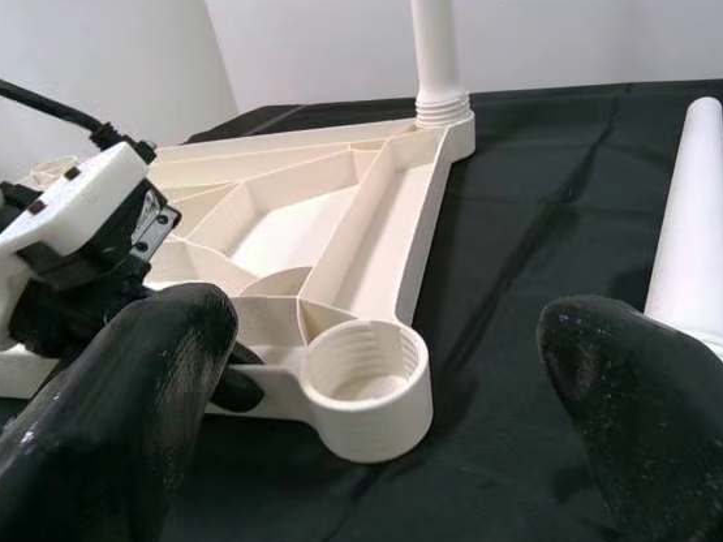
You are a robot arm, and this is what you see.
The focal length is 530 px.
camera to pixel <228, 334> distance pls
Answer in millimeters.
98 mm.
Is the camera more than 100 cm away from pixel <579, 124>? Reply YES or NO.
NO.
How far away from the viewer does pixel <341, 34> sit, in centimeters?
79.6 cm.
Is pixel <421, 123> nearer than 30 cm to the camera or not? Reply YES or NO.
NO.
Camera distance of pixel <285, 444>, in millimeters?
230 mm.
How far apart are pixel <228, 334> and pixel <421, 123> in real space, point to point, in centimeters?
38.9 cm.
